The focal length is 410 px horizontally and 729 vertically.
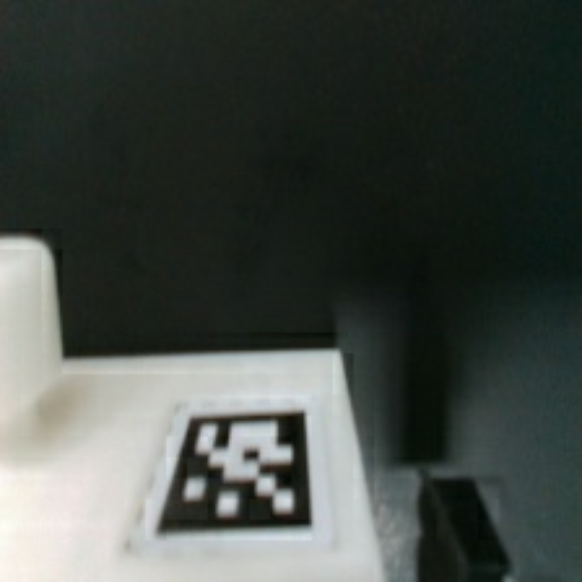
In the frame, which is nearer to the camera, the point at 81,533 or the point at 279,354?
the point at 81,533

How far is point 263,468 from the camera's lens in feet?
0.20

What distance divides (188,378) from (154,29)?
38 mm

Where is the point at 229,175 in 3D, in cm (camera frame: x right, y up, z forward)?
(-1.3, 1.3, 8.3)

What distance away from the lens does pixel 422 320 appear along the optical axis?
0.09 m

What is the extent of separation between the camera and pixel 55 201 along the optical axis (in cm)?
8.3

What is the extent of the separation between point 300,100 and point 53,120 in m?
0.05

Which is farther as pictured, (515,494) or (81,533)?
(515,494)

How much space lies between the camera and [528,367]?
0.09 m

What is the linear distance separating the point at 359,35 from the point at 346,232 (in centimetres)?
2.2

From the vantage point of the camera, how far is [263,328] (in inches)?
3.48

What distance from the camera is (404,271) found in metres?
0.09

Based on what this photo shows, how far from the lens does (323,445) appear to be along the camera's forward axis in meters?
0.06

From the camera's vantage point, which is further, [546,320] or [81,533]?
[546,320]

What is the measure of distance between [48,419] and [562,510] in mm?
110

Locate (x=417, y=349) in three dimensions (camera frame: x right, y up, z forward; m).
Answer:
(0.027, -0.008, 0.090)

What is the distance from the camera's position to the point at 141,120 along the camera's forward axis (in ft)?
0.27

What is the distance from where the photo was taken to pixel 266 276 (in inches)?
3.41

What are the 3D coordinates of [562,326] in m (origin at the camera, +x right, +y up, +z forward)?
(0.058, -0.005, 0.089)

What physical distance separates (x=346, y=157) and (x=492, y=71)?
0.097ft

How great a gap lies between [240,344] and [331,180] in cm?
2.8
